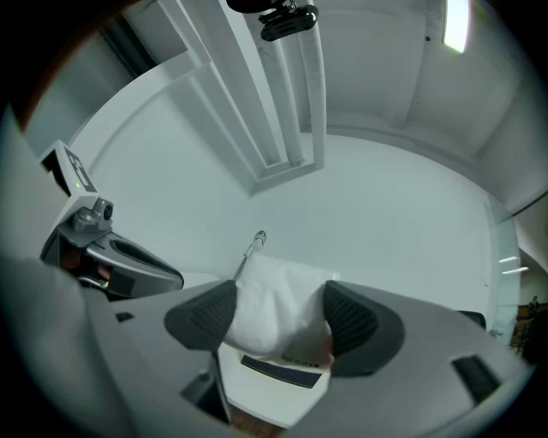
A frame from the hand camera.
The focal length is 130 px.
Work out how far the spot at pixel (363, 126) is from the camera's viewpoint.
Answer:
129.7 centimetres
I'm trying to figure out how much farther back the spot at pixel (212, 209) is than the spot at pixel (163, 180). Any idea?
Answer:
31.1 centimetres
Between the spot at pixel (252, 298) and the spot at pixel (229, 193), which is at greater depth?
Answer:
the spot at pixel (229, 193)
